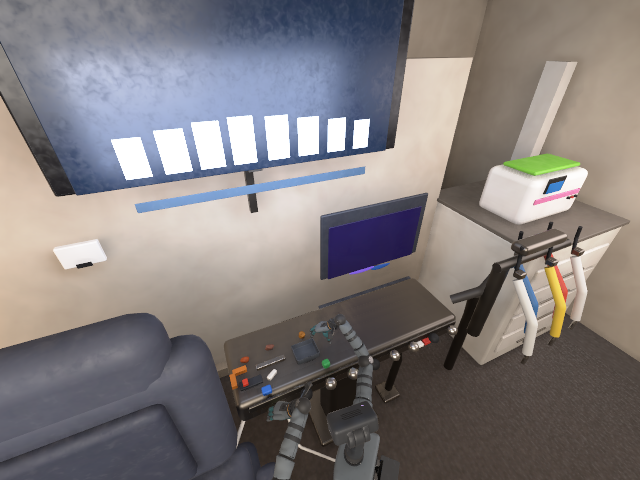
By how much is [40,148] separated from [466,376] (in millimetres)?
3537

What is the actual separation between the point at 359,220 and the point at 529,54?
320.0cm

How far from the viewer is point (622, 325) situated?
3104 mm

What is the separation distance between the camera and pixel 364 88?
157.6cm

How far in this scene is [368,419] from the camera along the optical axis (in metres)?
1.088

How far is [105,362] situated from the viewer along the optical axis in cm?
95.7

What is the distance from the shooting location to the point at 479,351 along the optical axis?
2957 mm

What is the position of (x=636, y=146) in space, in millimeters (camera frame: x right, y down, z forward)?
(2909, -859, 2700)

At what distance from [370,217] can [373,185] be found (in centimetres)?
68.8

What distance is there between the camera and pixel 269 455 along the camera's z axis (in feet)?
7.698

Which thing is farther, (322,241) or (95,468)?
(322,241)

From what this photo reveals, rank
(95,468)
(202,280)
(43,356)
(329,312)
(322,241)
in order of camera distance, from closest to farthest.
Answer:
(43,356)
(95,468)
(322,241)
(329,312)
(202,280)

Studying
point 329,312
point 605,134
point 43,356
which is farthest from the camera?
point 605,134

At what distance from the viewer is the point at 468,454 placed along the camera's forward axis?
2353 mm

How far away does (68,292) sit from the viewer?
1950mm

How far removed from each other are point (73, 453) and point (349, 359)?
1.321 meters

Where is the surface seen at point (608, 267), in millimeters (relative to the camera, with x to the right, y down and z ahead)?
(3045, 290, 3100)

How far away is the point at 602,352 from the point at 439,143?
2882mm

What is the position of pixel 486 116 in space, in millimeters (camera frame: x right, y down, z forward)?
(2240, -1661, 3952)

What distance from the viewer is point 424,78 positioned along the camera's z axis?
87.89 inches

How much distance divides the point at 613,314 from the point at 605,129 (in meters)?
1.935

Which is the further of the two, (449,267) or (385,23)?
(449,267)
